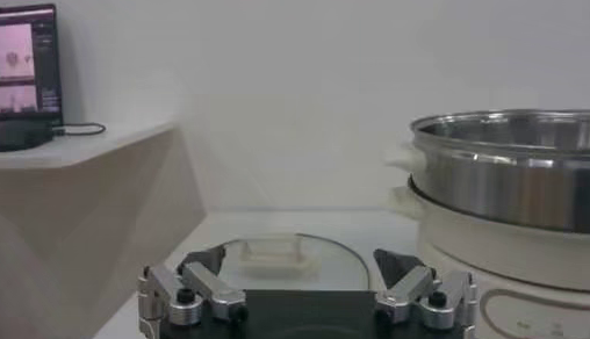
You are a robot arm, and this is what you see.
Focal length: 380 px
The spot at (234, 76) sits 31 inches from the camera.
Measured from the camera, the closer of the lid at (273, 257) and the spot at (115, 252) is the lid at (273, 257).
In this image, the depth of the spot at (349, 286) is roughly 21 inches.
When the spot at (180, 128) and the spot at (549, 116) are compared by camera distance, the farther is the spot at (180, 128).
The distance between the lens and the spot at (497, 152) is 13 inches.
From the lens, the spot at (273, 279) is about 22 inches away.
